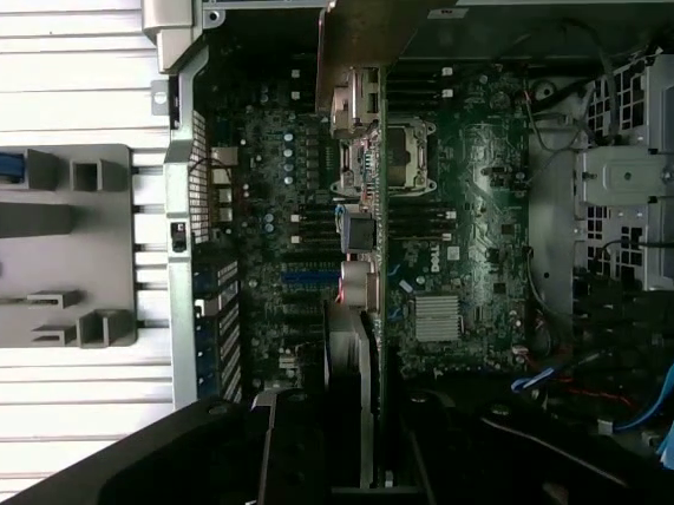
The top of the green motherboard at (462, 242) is 1.9cm above the table.
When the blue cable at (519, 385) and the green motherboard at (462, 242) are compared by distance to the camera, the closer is the blue cable.
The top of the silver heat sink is 1.9cm above the table.
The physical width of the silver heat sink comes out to 4.3cm.
